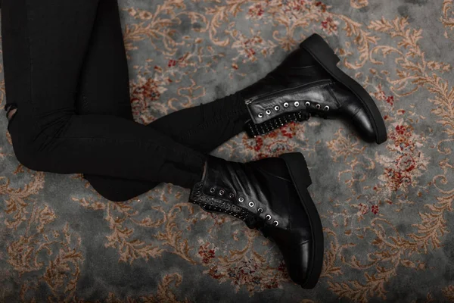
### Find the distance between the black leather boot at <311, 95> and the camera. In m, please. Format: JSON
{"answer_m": 1.25}

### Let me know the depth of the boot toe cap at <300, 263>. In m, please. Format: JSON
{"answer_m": 1.23}

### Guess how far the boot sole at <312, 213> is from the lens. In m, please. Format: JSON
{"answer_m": 1.22}

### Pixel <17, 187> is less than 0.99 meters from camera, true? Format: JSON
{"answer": false}

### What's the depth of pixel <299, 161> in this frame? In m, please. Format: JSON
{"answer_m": 1.23}

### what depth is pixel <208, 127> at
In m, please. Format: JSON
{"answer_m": 1.23}

